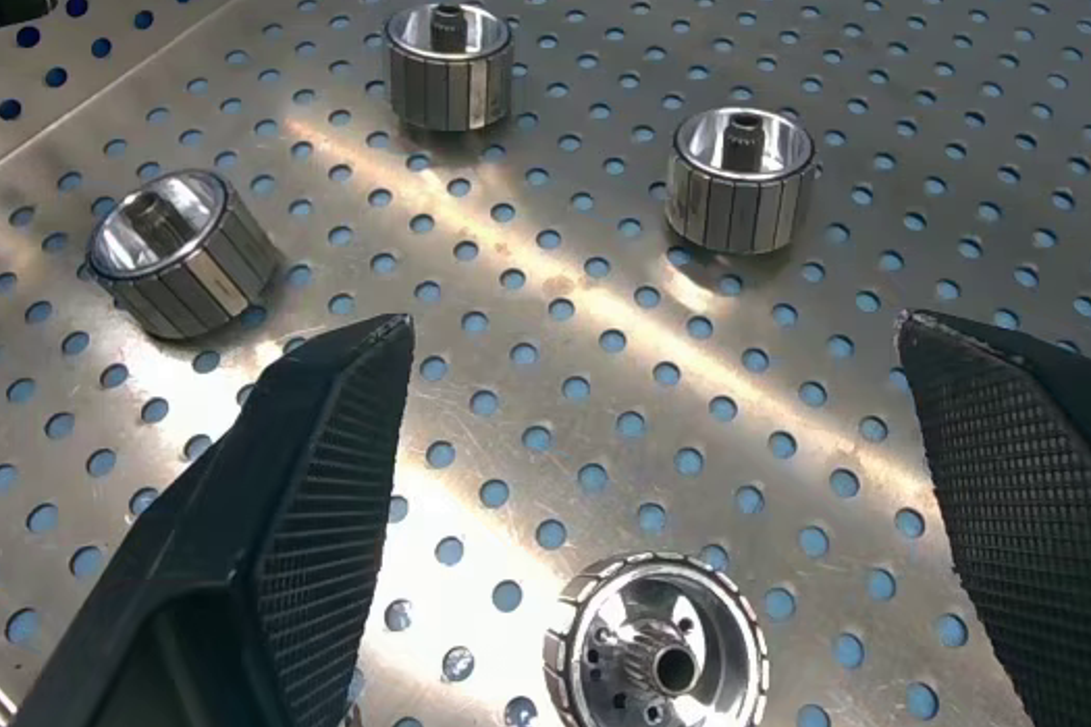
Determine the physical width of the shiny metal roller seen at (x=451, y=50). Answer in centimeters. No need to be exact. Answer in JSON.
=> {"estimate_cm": 4}
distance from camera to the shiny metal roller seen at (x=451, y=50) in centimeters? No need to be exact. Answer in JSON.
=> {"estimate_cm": 25}
